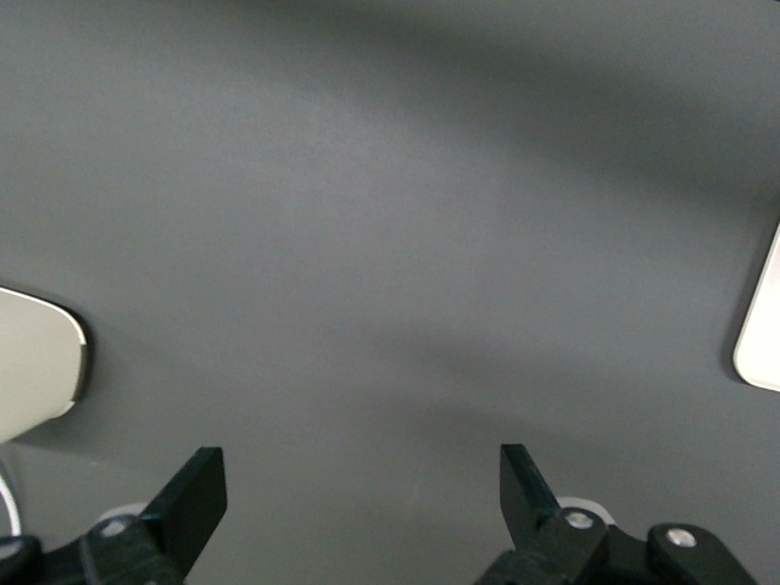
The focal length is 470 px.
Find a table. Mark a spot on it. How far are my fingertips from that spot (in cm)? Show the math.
Where the fingertips would meet: pixel (364, 476), depth ≈ 16.4 cm
Table: pixel (362, 492), depth ≈ 56.1 cm
Forward = object depth - fingertip depth = 56.1 - 16.4 = 39.7 cm
Right of the fingertips ≈ -2.7 cm
Down from the fingertips ≈ 17.0 cm
Straight-line distance = √(forward² + right² + down²) = √(39.7² + (-2.7)² + 17.0²) = 43.3 cm
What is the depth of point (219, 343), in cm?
54.0
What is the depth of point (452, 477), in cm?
55.4
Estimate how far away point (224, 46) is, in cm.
49.1
